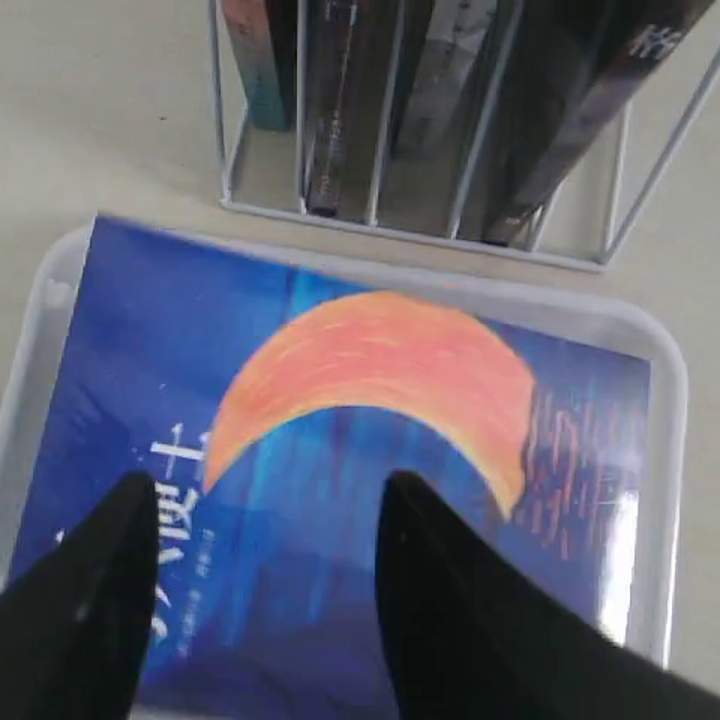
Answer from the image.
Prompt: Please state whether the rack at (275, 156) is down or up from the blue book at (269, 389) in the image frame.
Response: Up.

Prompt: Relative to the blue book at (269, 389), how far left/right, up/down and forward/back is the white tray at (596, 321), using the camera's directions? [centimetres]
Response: 12.8cm right, 2.1cm up, 7.1cm forward.

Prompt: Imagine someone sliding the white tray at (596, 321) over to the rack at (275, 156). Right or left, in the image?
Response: Left.

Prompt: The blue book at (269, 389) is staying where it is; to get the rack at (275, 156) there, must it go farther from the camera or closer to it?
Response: Closer.

